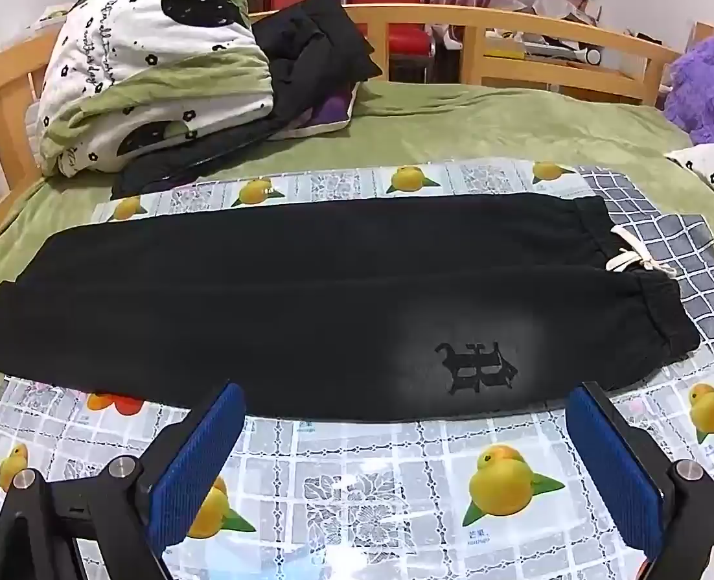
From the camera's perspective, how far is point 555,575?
214mm

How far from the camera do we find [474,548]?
0.246 m

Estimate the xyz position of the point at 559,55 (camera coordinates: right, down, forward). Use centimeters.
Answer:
(103.0, -123.4, 164.0)

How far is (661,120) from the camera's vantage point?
3.004 ft

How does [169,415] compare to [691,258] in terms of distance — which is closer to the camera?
[169,415]

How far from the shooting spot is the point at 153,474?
0.229ft

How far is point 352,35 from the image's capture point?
0.743 metres

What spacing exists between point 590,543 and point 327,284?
14.07 inches

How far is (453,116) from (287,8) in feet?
1.679

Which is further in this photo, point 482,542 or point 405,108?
point 405,108

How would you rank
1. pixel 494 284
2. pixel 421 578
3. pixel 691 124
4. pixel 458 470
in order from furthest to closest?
pixel 691 124
pixel 494 284
pixel 458 470
pixel 421 578

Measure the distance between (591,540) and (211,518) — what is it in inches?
11.80

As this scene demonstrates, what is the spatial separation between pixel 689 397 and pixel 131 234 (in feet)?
2.517

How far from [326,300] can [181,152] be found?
49.3 cm

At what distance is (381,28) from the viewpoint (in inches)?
36.45

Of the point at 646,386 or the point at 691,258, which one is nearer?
the point at 646,386

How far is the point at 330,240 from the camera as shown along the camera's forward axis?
514 mm

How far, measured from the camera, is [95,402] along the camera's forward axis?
13.91 inches

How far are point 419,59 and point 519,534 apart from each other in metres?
1.859

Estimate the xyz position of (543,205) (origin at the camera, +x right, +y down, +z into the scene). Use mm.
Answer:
(271, -122, 530)

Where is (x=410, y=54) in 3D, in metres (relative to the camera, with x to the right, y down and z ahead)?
(0.221, -1.085, 1.608)

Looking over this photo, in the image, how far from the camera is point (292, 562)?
0.247 m

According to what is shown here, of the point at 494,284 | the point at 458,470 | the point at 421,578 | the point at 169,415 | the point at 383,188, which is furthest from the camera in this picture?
the point at 383,188
